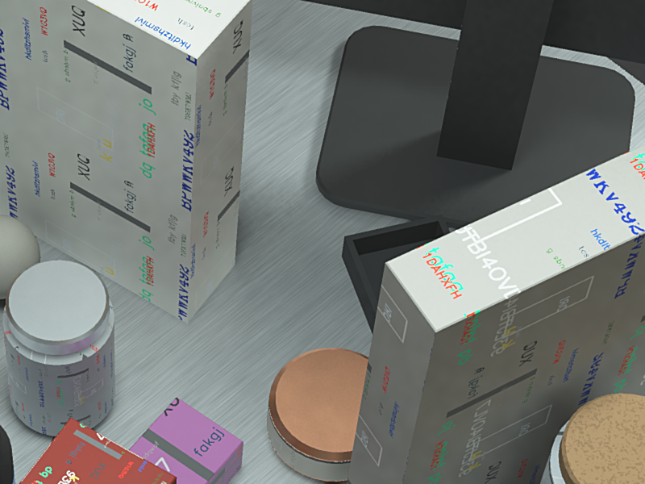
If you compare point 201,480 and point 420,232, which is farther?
point 420,232

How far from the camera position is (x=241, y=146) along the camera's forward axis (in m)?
1.29

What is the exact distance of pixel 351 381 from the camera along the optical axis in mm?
1319

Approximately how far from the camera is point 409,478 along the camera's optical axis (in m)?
1.18

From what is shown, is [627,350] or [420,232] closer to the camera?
[627,350]

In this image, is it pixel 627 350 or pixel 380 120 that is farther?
pixel 380 120

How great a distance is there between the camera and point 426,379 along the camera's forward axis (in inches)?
42.88

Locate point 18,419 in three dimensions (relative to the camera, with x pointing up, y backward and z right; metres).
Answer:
(-0.116, -1.324, -0.198)

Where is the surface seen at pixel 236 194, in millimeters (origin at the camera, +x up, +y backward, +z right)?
(32, -1334, -56)

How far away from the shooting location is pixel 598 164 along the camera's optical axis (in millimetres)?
1470

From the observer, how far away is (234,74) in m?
1.22

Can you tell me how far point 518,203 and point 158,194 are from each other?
275 millimetres

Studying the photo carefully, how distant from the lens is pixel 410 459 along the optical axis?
1161mm

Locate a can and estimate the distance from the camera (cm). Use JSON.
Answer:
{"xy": [317, 411], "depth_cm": 130.3}

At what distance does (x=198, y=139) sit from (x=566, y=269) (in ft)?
0.85

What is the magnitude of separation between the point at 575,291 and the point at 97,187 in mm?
356

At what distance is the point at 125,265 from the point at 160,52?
0.783 feet

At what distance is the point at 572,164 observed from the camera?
4.817ft
